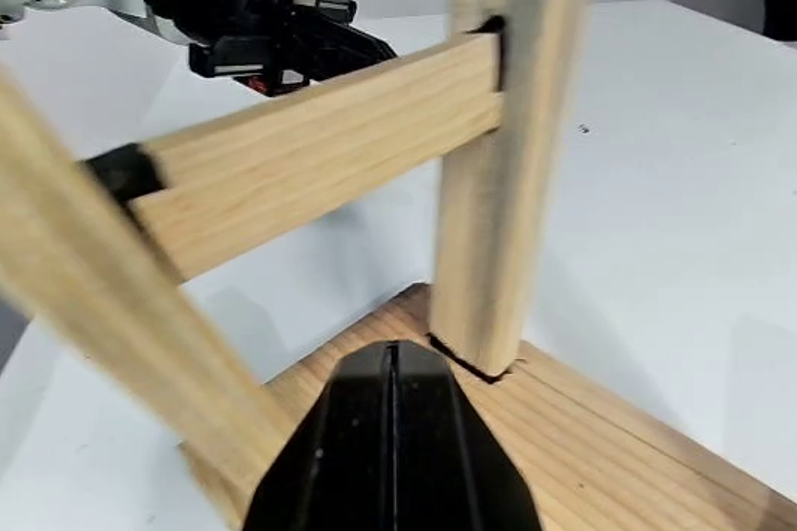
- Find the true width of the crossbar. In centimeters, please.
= 2.7
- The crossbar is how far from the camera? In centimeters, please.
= 10.6
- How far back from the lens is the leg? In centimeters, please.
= 14.2
